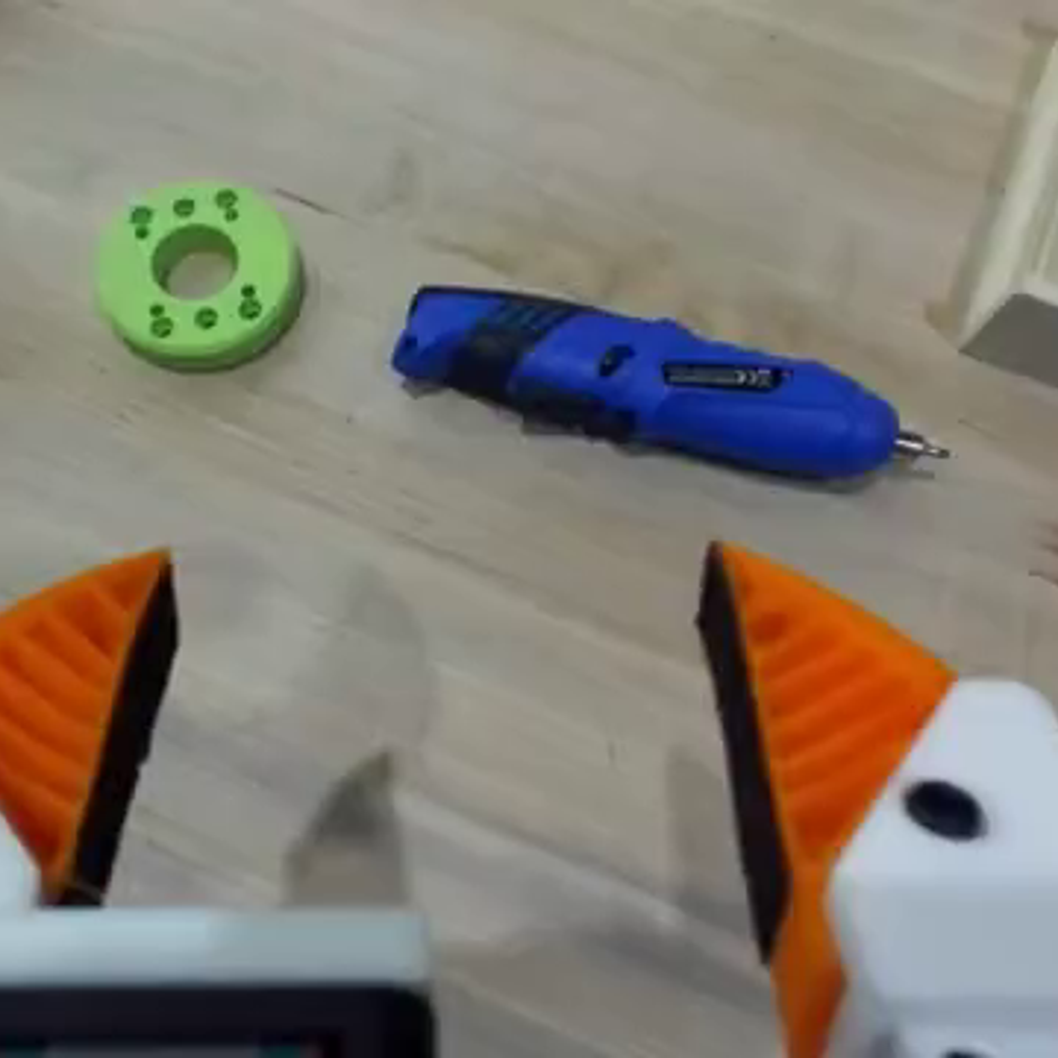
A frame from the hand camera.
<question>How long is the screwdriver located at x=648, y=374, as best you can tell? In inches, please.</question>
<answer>9 in.</answer>
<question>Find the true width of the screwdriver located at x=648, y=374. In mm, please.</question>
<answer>51 mm.</answer>
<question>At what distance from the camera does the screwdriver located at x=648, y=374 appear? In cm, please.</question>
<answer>43 cm.</answer>
